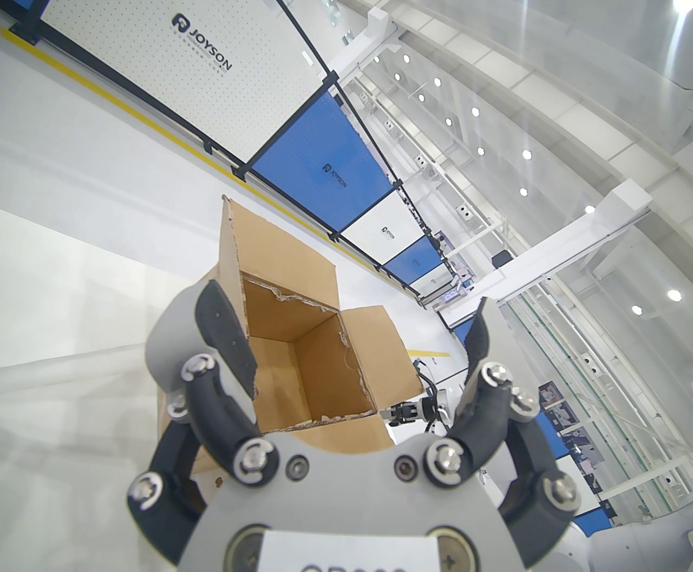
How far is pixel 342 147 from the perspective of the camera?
2426mm

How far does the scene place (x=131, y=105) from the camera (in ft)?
5.381

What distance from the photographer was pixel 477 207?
629.7 cm

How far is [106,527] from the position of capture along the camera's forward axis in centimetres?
23.7

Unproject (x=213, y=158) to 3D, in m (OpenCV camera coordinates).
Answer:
(-1.141, -1.060, 2.091)

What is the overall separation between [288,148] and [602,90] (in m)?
4.822

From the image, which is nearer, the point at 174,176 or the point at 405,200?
the point at 174,176

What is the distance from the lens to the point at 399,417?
59.8cm

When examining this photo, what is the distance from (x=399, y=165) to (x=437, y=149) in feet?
3.910

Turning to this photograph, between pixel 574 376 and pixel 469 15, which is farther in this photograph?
pixel 574 376

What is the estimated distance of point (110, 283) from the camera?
1.269 feet

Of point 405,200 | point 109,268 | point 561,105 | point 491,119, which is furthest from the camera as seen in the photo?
point 491,119

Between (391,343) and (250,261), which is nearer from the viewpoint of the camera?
(250,261)

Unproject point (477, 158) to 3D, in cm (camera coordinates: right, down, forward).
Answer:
(309.1, -313.3, 619.6)

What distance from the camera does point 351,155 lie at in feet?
8.292

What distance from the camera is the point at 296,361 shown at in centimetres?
61.7

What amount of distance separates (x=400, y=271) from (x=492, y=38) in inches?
179.77

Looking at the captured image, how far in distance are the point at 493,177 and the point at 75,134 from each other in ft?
23.625

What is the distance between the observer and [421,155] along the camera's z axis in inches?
240.62

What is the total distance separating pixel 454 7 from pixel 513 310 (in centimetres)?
657.5

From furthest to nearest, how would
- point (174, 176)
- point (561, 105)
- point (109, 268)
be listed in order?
point (561, 105) → point (174, 176) → point (109, 268)

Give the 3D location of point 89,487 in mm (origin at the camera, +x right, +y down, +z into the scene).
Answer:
(-279, 214, 246)

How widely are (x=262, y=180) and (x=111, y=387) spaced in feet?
8.039
